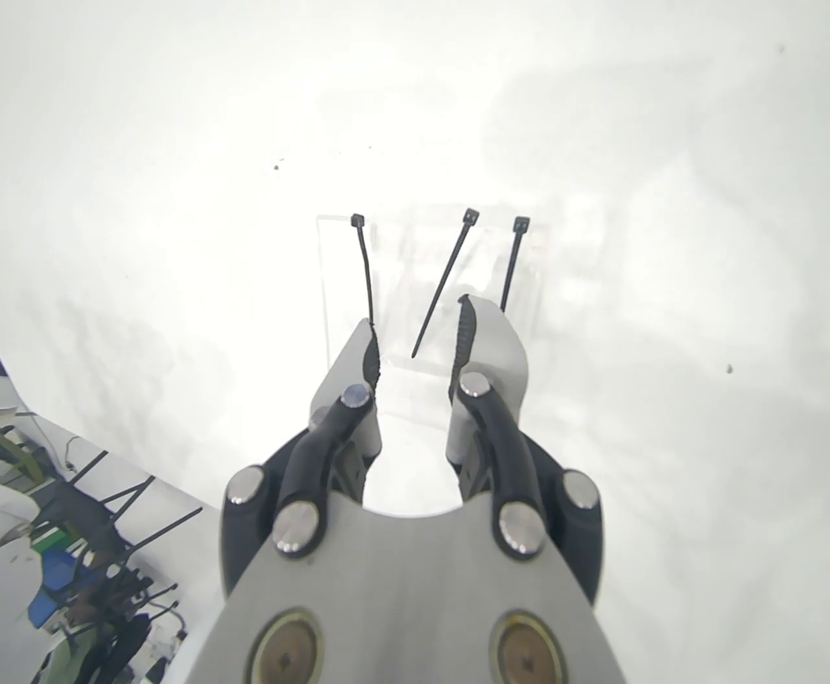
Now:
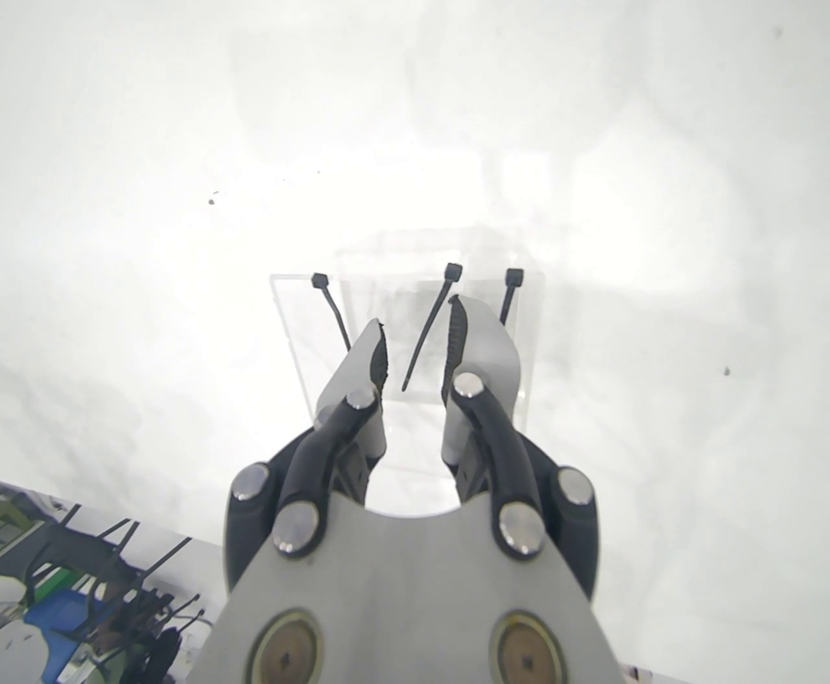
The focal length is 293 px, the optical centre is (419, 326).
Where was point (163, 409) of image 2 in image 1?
[195, 356]
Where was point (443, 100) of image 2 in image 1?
[485, 90]
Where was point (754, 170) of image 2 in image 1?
[760, 168]
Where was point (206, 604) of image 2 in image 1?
[182, 596]
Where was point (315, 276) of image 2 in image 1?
[354, 216]
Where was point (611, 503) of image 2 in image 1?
[605, 506]
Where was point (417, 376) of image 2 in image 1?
[427, 345]
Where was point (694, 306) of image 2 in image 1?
[700, 296]
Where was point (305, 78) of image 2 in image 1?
[373, 66]
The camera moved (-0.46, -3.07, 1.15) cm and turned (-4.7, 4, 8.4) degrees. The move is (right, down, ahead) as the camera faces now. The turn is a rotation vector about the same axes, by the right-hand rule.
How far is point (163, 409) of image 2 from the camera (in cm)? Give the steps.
In image 1: (195, 356)
Lens distortion: small
With the camera's turn undone = (195, 356) rotated by (4.7, -4, -8.4) degrees = (169, 368)
Shift in y = 368 - 409 = -41 px
Pixels from centre = 368 - 326 = 42 px
Depth = (focal length * move down - pixels from centre * move ahead) / shift = (293 * (-3.07) - 42 * 1.15) / (-41) = (-899.51 - 48.3) / (-41) = -947.81 / (-41) = 23.1 cm
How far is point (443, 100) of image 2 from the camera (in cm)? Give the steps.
In image 1: (485, 90)
Lens distortion: small
With the camera's turn undone = (485, 90) rotated by (4.7, -4, -8.4) degrees = (429, 44)
Shift in y = 44 - 100 = -56 px
Pixels from centre = 44 - 326 = -282 px
Depth = (focal length * move down - pixels from centre * move ahead) / shift = (293 * (-3.07) - (-282) * 1.15) / (-56) = (-899.51 - (-324.3)) / (-56) = -575.21 / (-56) = 10.3 cm
